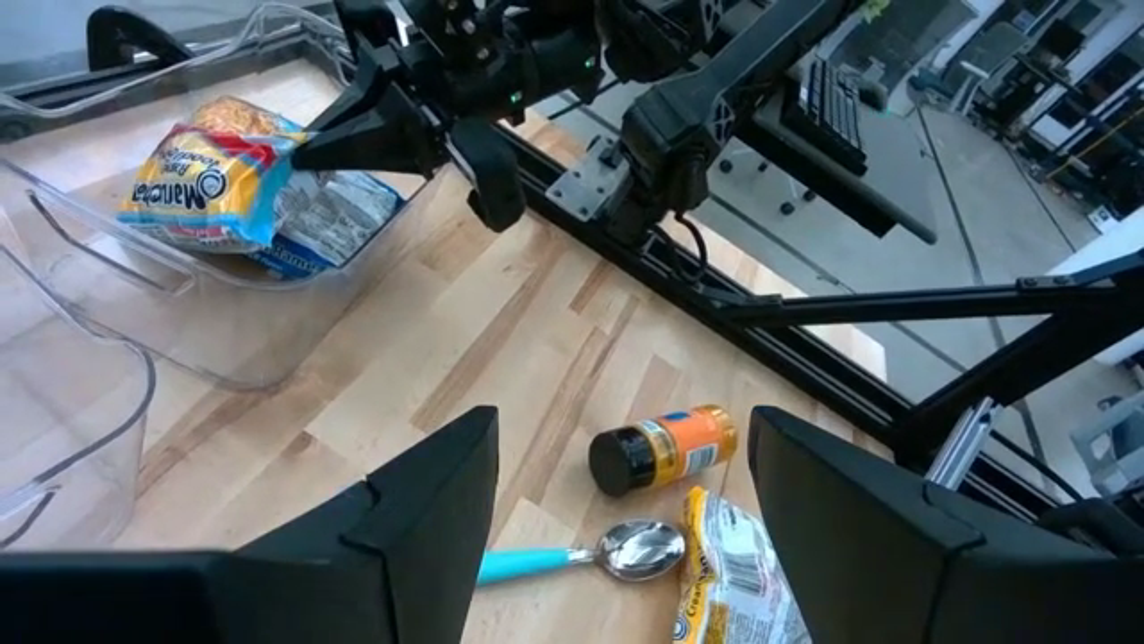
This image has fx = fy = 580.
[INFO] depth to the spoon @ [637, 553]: 36 cm.
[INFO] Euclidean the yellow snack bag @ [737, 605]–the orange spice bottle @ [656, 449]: 10 cm.
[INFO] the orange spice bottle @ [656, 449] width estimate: 4 cm.
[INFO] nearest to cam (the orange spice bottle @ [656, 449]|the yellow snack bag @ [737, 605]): The yellow snack bag.
